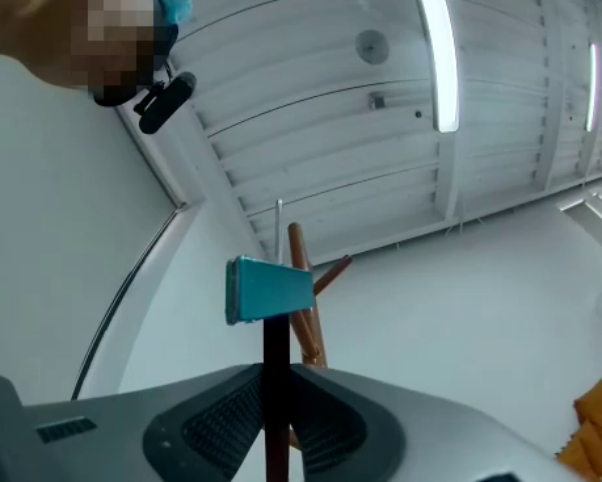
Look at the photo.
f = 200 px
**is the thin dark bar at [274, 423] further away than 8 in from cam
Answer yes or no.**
No.

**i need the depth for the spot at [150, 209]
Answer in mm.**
About 986 mm.

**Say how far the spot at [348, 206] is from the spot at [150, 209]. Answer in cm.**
About 159.3 cm.

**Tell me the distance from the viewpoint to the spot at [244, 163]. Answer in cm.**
About 152.6 cm.

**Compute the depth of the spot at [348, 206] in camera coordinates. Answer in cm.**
About 186.8 cm.

